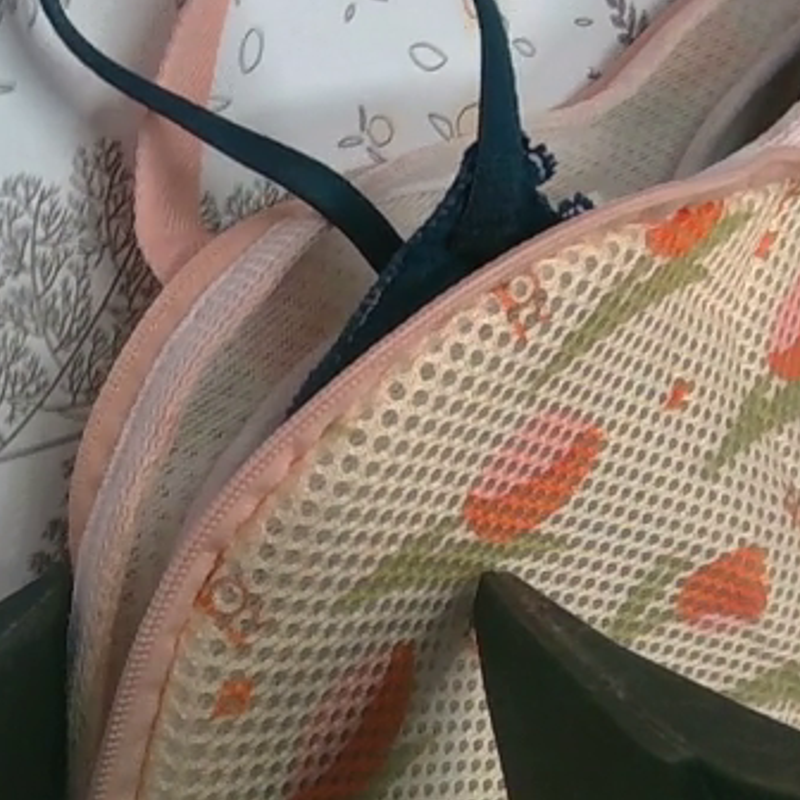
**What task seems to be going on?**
A dark blue strappy garment is being put into or taken out of a mesh laundry bag.

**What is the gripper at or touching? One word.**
Bag

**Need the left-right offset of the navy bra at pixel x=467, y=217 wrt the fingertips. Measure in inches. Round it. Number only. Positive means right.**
1

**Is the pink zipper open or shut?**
The pink zipper is open.

